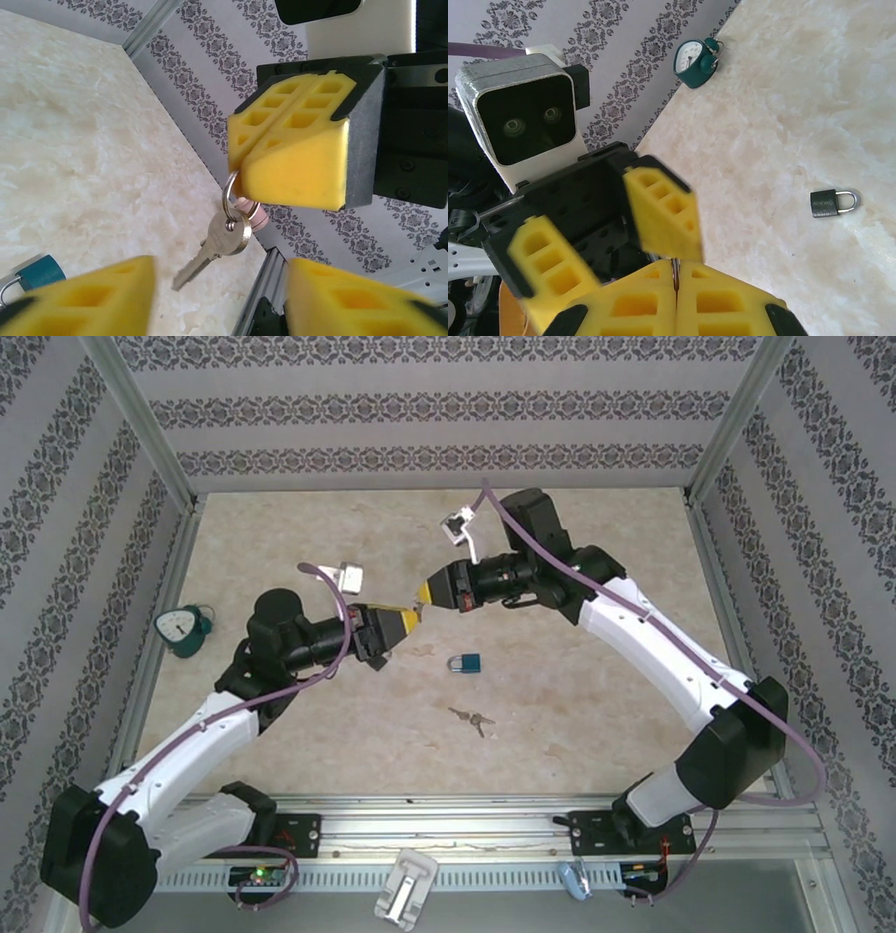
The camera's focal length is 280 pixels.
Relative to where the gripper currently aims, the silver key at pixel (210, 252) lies 0.4 centimetres to the left and 0.0 centimetres up.
